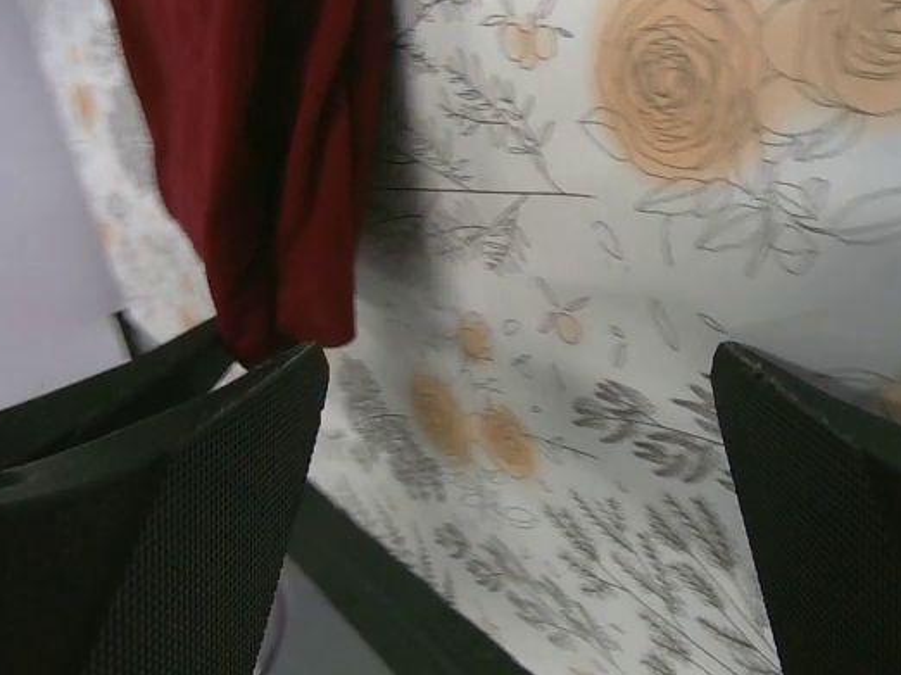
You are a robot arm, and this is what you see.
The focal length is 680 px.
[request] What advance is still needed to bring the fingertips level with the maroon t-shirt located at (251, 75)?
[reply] 3.0 inches
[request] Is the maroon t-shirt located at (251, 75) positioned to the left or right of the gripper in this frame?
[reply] left
